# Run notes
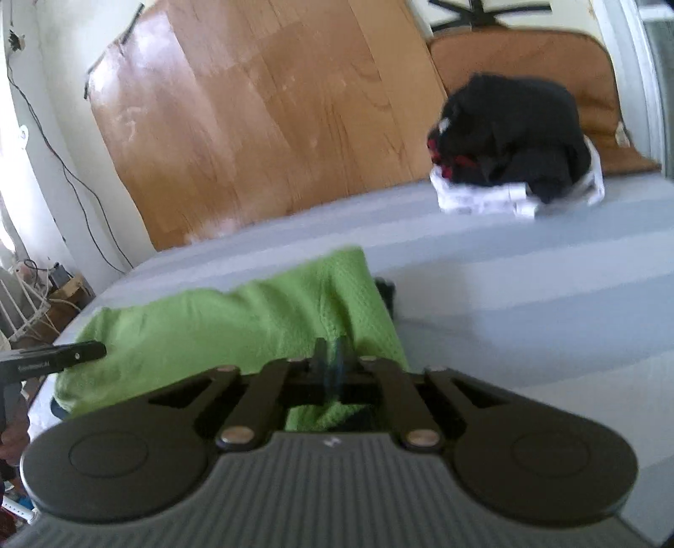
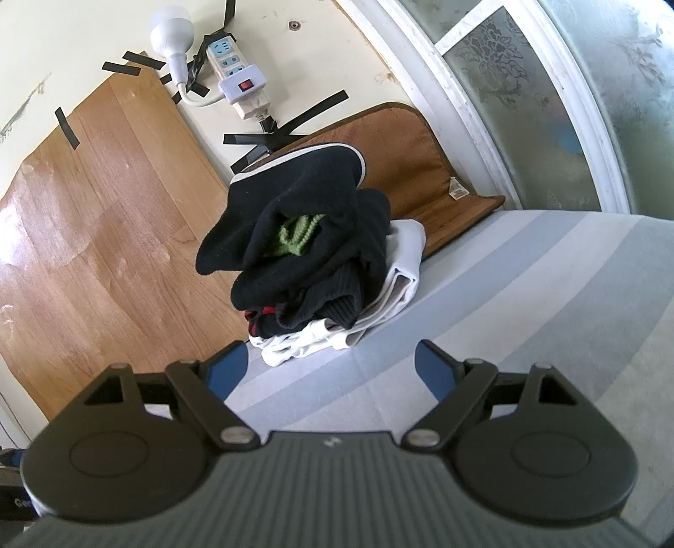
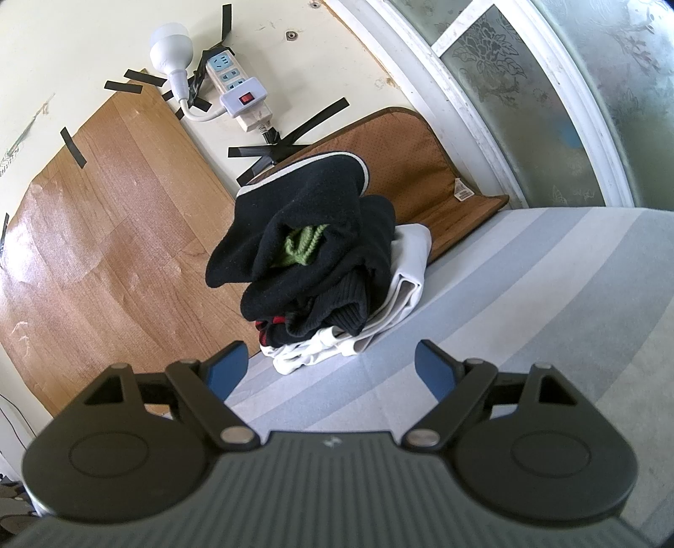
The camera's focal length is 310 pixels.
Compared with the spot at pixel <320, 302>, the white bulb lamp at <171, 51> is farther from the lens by 6.3 centimetres.
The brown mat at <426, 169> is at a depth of 46.5 centimetres.
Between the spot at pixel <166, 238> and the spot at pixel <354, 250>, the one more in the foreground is the spot at pixel <354, 250>.
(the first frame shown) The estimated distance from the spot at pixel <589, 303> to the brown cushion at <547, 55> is 44.0 centimetres.
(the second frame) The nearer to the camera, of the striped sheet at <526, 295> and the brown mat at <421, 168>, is the striped sheet.
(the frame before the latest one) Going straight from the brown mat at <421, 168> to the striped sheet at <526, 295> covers 31.8 centimetres.
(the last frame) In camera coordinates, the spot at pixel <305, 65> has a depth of 43.7 centimetres.
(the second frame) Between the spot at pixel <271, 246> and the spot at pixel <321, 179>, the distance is 8.2 centimetres.
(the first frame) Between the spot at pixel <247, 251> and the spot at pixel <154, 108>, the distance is 41.4 centimetres.
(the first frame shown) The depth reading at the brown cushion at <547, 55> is 30.8 centimetres.
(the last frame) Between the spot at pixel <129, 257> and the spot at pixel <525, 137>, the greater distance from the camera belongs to the spot at pixel <129, 257>.
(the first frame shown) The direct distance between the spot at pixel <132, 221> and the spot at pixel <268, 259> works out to 56.4 centimetres.
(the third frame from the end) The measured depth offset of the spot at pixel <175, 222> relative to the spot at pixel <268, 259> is 27.2 centimetres.
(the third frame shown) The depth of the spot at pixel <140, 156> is 43.9 centimetres.
